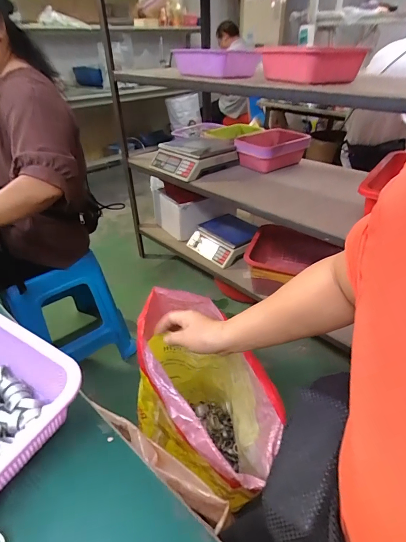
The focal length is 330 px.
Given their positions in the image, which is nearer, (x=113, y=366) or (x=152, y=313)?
(x=152, y=313)

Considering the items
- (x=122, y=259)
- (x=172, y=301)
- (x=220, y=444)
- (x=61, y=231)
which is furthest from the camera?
(x=122, y=259)

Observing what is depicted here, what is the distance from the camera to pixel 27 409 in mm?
344

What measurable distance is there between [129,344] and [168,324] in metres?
0.849

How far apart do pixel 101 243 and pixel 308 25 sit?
5.304 ft

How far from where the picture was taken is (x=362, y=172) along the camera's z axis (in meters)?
1.238

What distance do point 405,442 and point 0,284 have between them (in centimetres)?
104.4

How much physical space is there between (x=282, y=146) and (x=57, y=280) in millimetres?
967

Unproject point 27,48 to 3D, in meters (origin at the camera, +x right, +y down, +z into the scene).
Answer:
(-0.482, -0.610, 0.894)

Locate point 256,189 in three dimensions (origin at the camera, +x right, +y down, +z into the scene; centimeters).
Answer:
(20.2, -31.0, 123.4)

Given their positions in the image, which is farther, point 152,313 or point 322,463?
point 152,313

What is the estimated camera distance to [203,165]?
1.285 m

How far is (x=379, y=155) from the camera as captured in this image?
4.176ft

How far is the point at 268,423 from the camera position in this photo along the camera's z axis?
22.90 inches

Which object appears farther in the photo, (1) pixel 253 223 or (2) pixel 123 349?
(1) pixel 253 223

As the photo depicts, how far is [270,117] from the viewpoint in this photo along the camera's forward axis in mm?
1948

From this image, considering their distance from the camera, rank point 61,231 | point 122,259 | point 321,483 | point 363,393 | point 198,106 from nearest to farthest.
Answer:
1. point 363,393
2. point 321,483
3. point 61,231
4. point 122,259
5. point 198,106

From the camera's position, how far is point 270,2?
201.5cm

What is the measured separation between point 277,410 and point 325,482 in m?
0.214

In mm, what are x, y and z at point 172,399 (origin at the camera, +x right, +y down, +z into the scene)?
(-50, 212, 538)

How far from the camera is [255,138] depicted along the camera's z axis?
1331 mm

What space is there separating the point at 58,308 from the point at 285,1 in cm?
239.9

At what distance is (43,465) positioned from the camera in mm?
322
